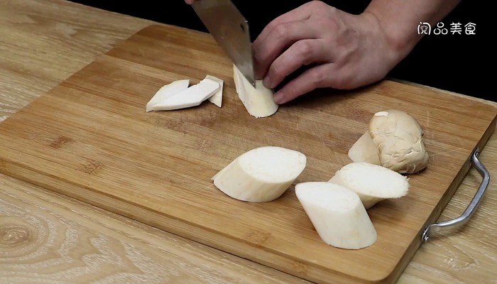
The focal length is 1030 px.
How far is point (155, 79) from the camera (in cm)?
107.7
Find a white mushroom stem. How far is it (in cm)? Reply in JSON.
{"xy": [260, 174], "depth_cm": 86.7}
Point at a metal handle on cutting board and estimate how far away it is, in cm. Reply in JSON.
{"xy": [470, 206], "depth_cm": 87.0}
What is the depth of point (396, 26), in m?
1.046
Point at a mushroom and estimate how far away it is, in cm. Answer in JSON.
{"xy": [392, 143], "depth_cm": 89.1}
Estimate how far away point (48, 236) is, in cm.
86.9
